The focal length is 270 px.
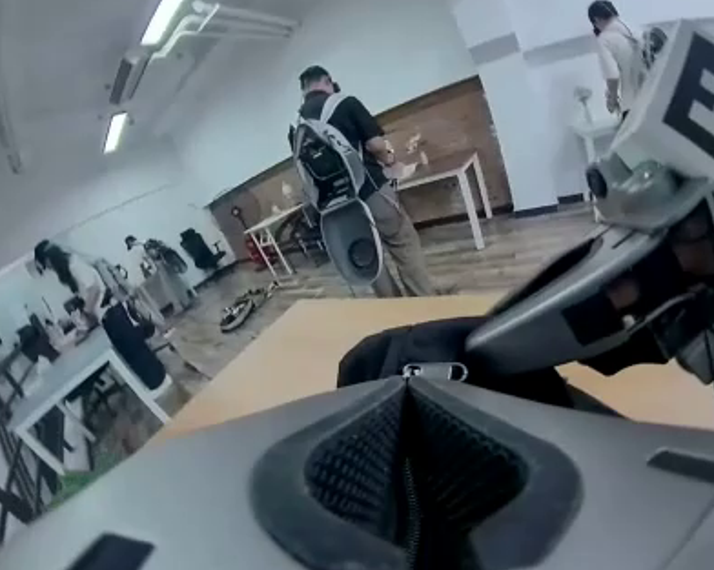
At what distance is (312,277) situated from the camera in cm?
312.5

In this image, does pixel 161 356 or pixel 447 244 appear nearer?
pixel 447 244

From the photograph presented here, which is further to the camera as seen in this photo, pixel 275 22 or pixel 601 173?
pixel 275 22

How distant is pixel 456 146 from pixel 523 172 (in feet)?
2.36

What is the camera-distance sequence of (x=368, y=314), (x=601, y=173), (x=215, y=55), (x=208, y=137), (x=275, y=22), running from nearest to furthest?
(x=601, y=173), (x=368, y=314), (x=275, y=22), (x=215, y=55), (x=208, y=137)

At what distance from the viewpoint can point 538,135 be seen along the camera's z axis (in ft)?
5.92

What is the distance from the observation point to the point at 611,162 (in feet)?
0.31

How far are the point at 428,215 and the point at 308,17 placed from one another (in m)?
2.62

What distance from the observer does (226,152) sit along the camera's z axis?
382.6 cm

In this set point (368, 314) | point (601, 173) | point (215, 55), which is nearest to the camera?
point (601, 173)

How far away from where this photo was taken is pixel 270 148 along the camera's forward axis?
339.8 centimetres

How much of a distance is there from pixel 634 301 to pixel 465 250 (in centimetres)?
230.5

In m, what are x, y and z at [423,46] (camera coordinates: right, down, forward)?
(0.542, -2.163, 1.891)

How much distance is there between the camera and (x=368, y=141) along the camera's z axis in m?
1.26

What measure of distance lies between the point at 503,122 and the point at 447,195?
3.188 ft

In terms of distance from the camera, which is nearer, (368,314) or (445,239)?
(368,314)

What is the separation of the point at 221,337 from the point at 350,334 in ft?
8.35

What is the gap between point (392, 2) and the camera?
5.713 ft

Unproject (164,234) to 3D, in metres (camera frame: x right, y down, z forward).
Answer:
(-3.527, -0.825, 4.565)

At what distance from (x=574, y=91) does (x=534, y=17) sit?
71.2 cm

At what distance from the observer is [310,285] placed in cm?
298.1

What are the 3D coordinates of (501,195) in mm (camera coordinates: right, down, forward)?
(1455, -887, 2428)

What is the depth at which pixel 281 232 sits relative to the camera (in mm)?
3788
